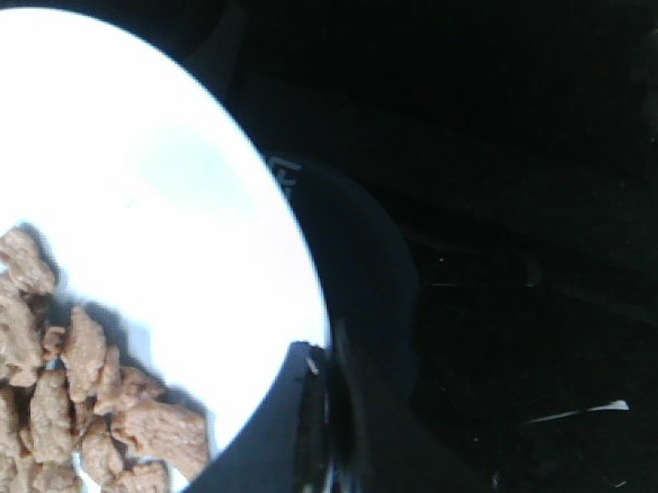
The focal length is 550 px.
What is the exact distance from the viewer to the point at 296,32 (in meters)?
0.21

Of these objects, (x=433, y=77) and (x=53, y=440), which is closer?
(x=53, y=440)

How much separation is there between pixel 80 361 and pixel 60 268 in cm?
3.2

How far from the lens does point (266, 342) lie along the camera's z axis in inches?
5.78

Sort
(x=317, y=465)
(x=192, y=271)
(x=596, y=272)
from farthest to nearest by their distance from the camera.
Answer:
1. (x=596, y=272)
2. (x=192, y=271)
3. (x=317, y=465)

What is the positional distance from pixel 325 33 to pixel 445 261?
96mm

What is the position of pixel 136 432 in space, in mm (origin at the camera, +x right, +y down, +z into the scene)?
(-57, 55, 165)

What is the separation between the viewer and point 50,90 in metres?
0.15

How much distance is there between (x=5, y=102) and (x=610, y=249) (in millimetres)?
192

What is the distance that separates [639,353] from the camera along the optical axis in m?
0.18

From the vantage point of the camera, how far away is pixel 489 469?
0.620ft

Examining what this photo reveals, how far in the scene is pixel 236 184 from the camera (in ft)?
0.43

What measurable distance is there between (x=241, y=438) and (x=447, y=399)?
130 mm

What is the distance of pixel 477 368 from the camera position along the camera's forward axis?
19.2cm

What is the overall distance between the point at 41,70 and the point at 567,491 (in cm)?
20.1

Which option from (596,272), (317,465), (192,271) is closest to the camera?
(317,465)

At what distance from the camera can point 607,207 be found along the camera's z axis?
0.18 m

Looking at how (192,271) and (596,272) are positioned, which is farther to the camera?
(596,272)

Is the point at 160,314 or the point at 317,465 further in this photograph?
the point at 160,314

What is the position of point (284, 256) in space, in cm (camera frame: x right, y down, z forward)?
(-1.0, 0.2, 12.1)

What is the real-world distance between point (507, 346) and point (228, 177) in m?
0.11

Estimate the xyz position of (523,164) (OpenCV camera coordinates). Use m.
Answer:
(0.066, -0.028, 0.190)

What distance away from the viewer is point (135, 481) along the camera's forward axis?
0.546ft
